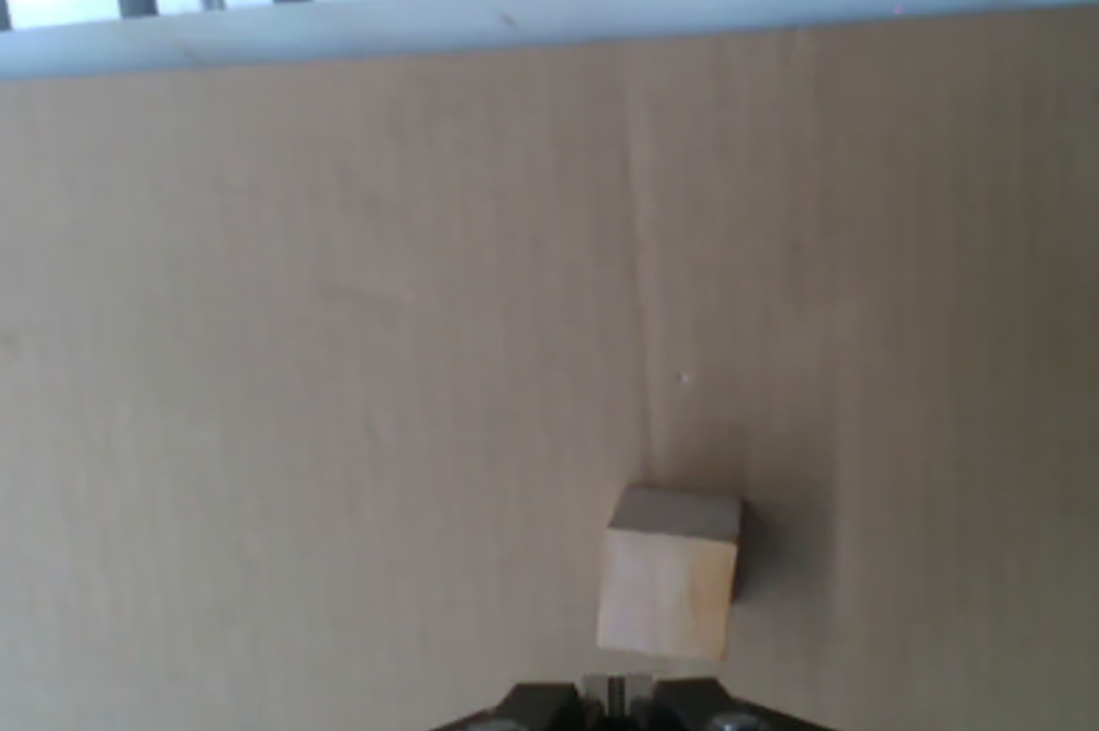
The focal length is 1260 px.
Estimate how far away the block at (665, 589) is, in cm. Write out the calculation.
Actual span ~ 3.9 cm
Endpoints: (657, 655), (678, 491)
Apparent span = sqrt((678 - 657)**2 + (655 - 491)**2) = 165 px
Depth = focal length * actual span / apparent span = 1260 * 3.9 / 165 = 29.8 cm
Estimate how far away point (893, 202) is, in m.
0.289
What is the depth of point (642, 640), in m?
0.289
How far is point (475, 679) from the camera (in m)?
0.326
